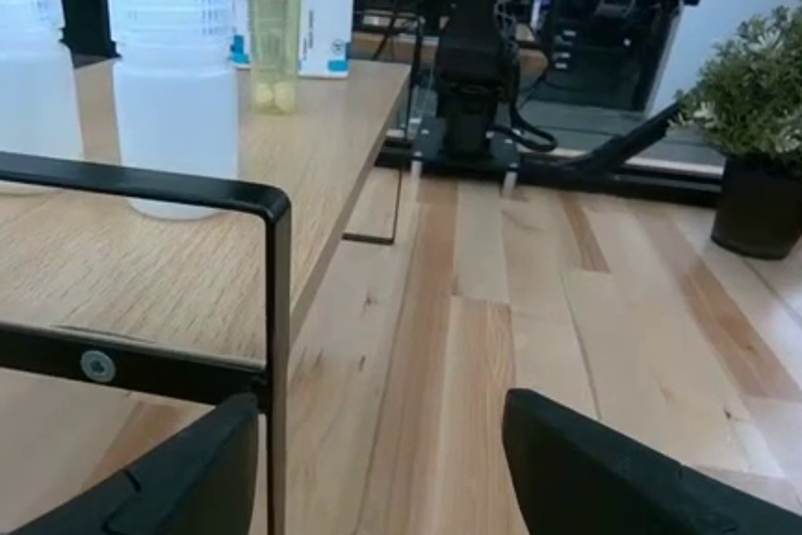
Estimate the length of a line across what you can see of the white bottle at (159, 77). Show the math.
Real span ≈ 3.1 cm
Edges: (116, 80), (235, 73)
Span in the image = √((235 - 116)² + (80 - 73)²) = 119 px
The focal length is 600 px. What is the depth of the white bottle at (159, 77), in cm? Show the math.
Distance = focal length · real span / span in the image = 600 · 3.1 / 119 = 15.6 cm
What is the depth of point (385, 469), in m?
0.297
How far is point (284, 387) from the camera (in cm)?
11.9
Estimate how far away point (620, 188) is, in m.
0.677
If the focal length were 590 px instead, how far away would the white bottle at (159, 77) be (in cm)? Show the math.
Distance = focal length · real span / span in the image = 590 · 3.1 / 119 = 15.4 cm
